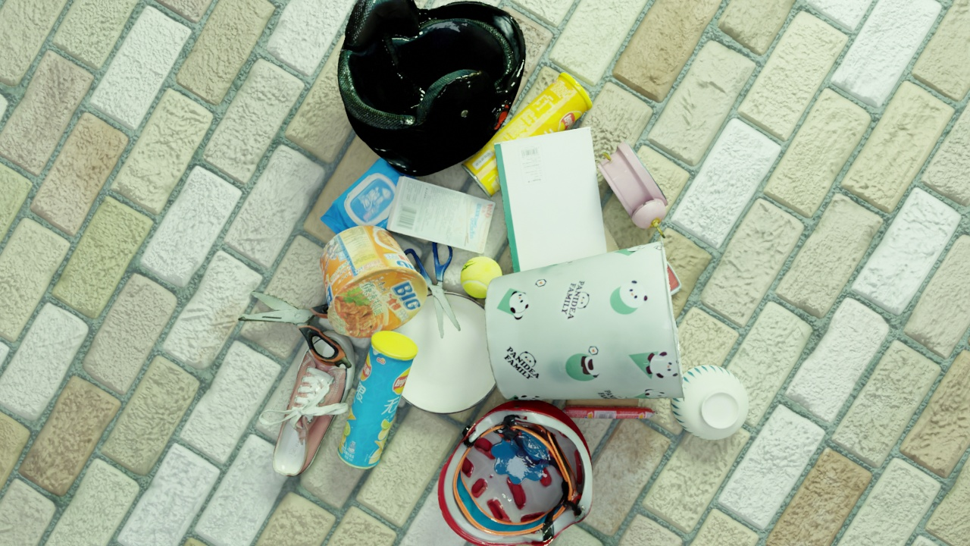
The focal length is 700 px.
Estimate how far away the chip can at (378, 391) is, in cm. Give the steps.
Opposite edges: (397, 332), (356, 468)
True size parallel to the image plane ≈ 21.6 cm
Size in pixels = √((397 - 356)² + (468 - 332)²) = 142 px
Depth = focal length × true size / size in pixels = 700 × 21.6 / 142 = 106.5 cm
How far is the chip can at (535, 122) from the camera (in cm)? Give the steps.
Opposite edges: (477, 182), (581, 85)
True size parallel to the image plane ≈ 21.9 cm
Size in pixels = √((581 - 477)² + (182 - 85)²) = 142 px
Depth = focal length × true size / size in pixels = 700 × 21.9 / 142 = 108.0 cm
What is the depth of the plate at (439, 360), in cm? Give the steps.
Opposite edges: (446, 293), (446, 413)
True size parallel to the image plane ≈ 19.1 cm
Size in pixels = 413 - 293 = 120 px
Depth = focal length × true size / size in pixels = 700 × 19.1 / 120 = 111.4 cm
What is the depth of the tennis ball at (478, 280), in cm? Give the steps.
Opposite edges: (492, 258), (467, 293)
True size parallel to the image plane ≈ 6.7 cm
Size in pixels = √((492 - 467)² + (293 - 258)²) = 43 px
Depth = focal length × true size / size in pixels = 700 × 6.7 / 43 = 109.1 cm
